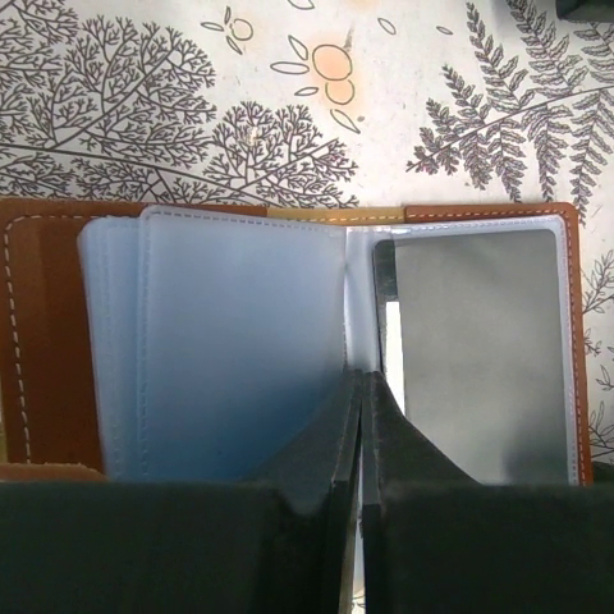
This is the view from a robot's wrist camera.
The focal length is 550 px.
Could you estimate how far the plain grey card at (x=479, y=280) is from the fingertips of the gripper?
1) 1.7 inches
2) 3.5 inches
1
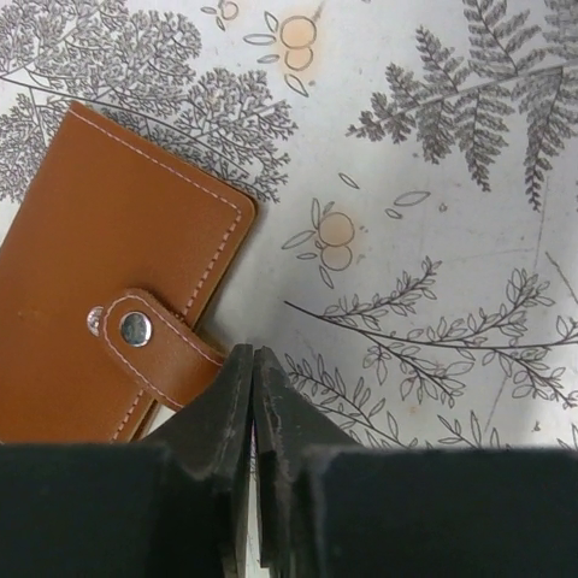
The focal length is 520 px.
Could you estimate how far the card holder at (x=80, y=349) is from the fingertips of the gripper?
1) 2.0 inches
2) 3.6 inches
1
